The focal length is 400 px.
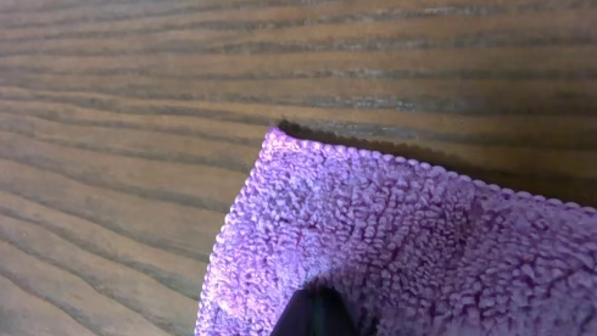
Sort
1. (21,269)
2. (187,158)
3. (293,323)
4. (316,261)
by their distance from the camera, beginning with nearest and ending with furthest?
(293,323)
(316,261)
(187,158)
(21,269)

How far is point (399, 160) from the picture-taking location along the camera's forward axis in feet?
0.29

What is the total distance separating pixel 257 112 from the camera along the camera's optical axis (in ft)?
0.35

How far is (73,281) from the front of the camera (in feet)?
0.47

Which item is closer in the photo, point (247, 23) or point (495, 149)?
point (495, 149)

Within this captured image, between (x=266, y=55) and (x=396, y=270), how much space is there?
0.06 meters

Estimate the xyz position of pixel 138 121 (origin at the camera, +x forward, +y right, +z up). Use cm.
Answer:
(12.8, -5.1, 1.5)

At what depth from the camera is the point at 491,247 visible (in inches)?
3.20

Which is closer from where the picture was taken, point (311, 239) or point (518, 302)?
point (518, 302)

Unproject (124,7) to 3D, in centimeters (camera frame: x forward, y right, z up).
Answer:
(13.1, -5.7, 5.2)

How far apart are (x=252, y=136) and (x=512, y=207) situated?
65 millimetres

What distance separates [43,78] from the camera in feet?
0.50

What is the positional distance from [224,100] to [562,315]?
0.10 meters

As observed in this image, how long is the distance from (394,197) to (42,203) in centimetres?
13.4

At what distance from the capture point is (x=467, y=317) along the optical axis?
8.2 cm

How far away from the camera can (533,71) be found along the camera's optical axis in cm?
7.7

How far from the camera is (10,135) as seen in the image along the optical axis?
161 millimetres

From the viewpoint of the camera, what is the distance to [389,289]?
0.297 ft

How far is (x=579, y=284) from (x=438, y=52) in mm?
55

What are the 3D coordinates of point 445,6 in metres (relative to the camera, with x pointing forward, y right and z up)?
(0.085, 0.032, 0.035)

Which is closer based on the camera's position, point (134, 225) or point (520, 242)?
point (520, 242)

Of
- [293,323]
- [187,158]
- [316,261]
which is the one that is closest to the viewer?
[293,323]

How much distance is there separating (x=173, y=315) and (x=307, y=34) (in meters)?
0.09
